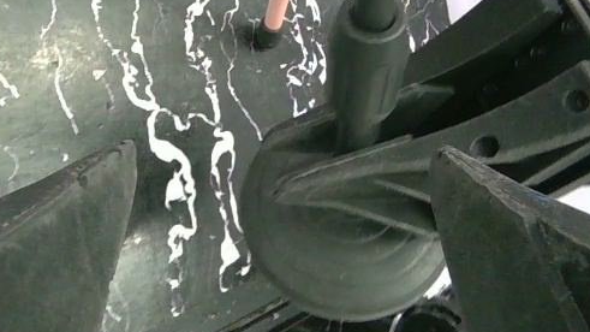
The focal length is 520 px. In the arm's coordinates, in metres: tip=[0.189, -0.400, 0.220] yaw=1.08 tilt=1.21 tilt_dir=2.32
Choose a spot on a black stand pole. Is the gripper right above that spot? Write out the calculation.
Black stand pole: at (367, 60)
Where the gripper would land: (51, 180)
Gap right in the picture: about 0.010 m
Gap up in the picture: about 0.026 m
Picture right, in the arm's axes = (cos(yaw), sin(yaw)) = (cos(1.08), sin(1.08)) = (0.471, 0.882)
Picture up, in the arm's axes = (-sin(yaw), cos(yaw)) = (-0.882, 0.471)
Move = gap right * picture right + gap up * picture up = 0.010 * (0.471, 0.882) + 0.026 * (-0.882, 0.471) = (-0.018, 0.021) m
Goal = tip + move = (0.189, -0.400) + (-0.018, 0.021) = (0.171, -0.379) m
Length of the move = sqrt((-0.018)^2 + 0.021^2) = 0.028 m
Lined up (within 0.02 m)? 0.028 >= 0.02, so no
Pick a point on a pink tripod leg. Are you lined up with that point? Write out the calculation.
Pink tripod leg: at (267, 39)
Where the gripper would land: (51, 180)
Gap right in the picture: about 0.139 m
Gap up in the picture: about 0.109 m
Picture right, in the arm's axes = (cos(yaw), sin(yaw)) = (cos(1.08), sin(1.08)) = (0.471, 0.882)
Picture up, in the arm's axes = (-sin(yaw), cos(yaw)) = (-0.882, 0.471)
Move = gap right * picture right + gap up * picture up = 0.139 * (0.471, 0.882) + 0.109 * (-0.882, 0.471) = (-0.031, 0.174) m
Goal = tip + move = (0.189, -0.400) + (-0.031, 0.174) = (0.158, -0.226) m
Length of the move = sqrt((-0.031)^2 + 0.174^2) = 0.177 m
Lined up (within 0.02 m)? 0.177 >= 0.02, so no
